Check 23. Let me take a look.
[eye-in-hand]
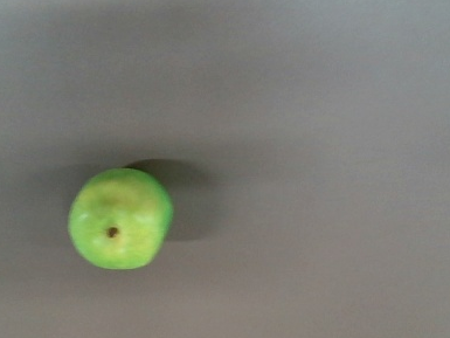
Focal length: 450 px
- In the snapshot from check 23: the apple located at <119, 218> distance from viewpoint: 339 millimetres.
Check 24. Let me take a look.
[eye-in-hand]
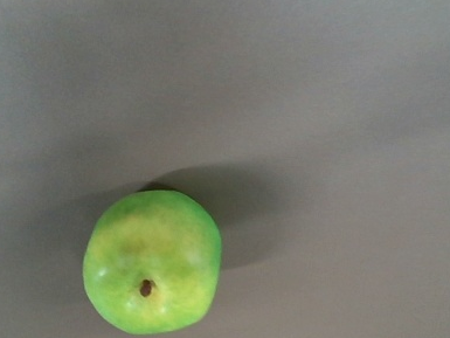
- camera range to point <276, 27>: 244 millimetres.
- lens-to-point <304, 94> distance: 259 millimetres.
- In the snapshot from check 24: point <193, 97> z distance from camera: 261 millimetres.
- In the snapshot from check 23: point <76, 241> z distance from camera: 348 millimetres.
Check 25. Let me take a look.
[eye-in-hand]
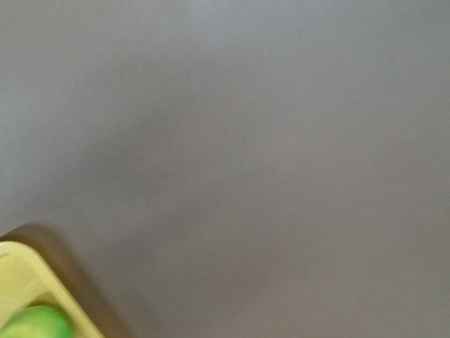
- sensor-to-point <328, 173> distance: 499 millimetres.
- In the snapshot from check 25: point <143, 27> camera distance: 443 millimetres.
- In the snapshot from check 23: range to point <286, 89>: 361 millimetres.
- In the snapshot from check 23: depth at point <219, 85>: 362 millimetres.
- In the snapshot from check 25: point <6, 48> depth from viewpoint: 442 millimetres.
